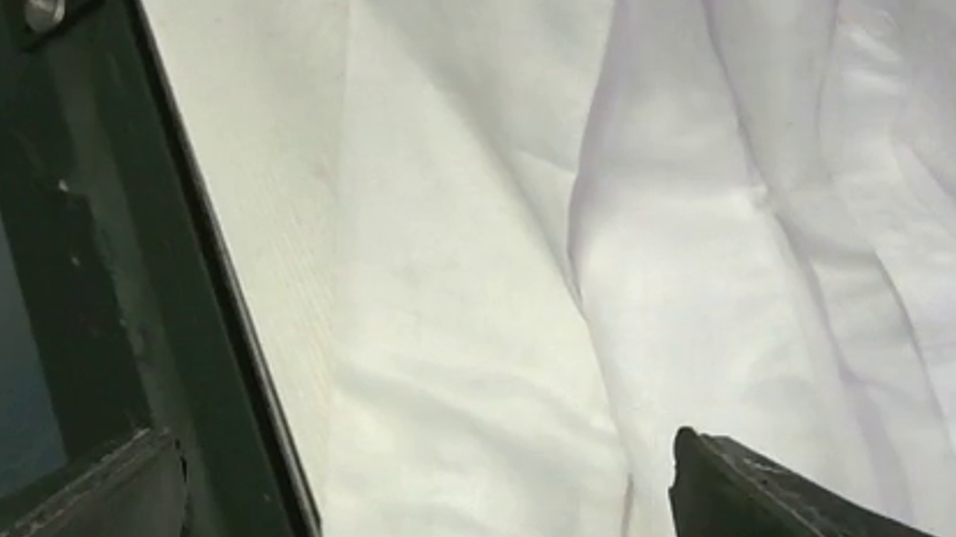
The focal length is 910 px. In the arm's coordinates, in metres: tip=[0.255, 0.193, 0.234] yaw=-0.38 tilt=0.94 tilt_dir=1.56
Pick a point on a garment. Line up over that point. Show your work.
Garment: at (784, 157)
Where the gripper would land: (670, 344)
Offset right in the picture ~ 0.041 m
Offset up in the picture ~ 0.066 m
Picture right, in the arm's axes = (cos(yaw), sin(yaw)) = (cos(-0.38), sin(-0.38)) = (0.929, -0.371)
Picture up, in the arm's axes = (-sin(yaw), cos(yaw)) = (0.371, 0.929)
Move = offset right * picture right + offset up * picture up = 0.041 * (0.929, -0.371) + 0.066 * (0.371, 0.929) = (0.063, 0.046) m
Target = tip + move = (0.255, 0.193) + (0.063, 0.046) = (0.318, 0.239) m
Length of the move = sqrt(0.063**2 + 0.046**2) = 0.078 m
Lined up before the move (within 0.02 m)? 0.078 >= 0.02, so no
